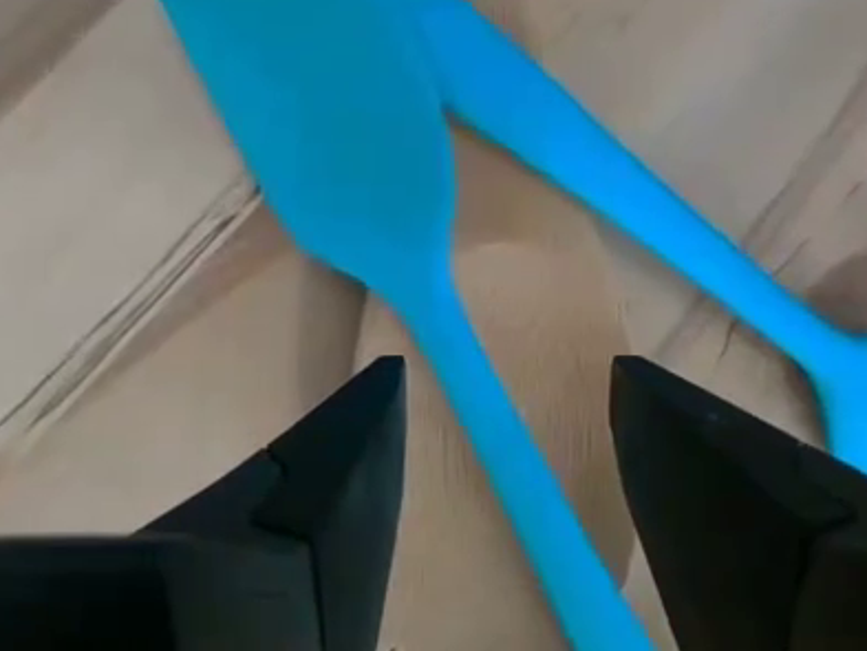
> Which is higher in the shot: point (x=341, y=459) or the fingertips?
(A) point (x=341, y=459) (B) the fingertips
B
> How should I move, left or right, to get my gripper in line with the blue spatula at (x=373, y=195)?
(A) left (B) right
A
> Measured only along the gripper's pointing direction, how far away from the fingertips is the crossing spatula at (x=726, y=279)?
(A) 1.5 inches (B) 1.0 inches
A
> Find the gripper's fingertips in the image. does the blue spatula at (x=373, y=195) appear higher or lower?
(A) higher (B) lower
A
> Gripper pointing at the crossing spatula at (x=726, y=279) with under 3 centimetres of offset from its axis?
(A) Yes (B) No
B
